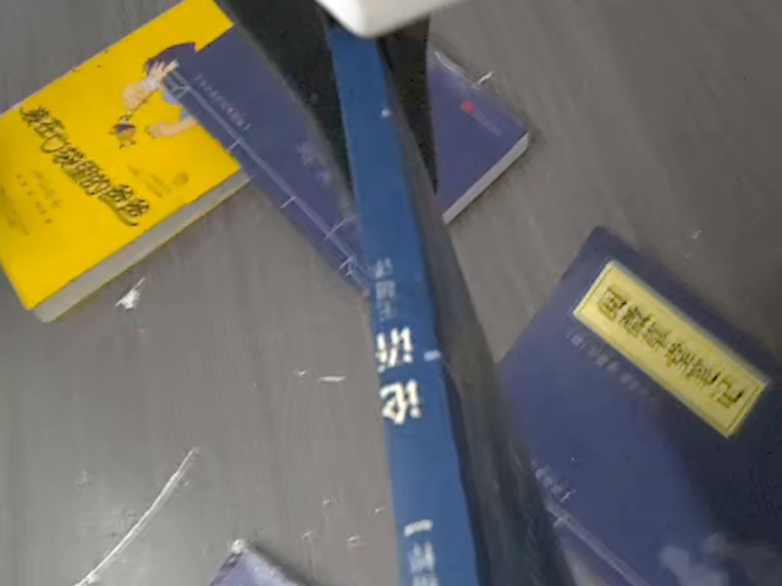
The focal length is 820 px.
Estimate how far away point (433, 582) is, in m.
0.08
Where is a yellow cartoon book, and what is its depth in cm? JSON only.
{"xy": [92, 171], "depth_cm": 49.2}
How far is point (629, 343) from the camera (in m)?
0.41
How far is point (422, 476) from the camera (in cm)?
9.1
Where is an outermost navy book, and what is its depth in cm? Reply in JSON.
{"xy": [727, 497], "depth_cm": 37.8}
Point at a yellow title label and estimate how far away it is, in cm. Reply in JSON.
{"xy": [622, 309], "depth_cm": 41.1}
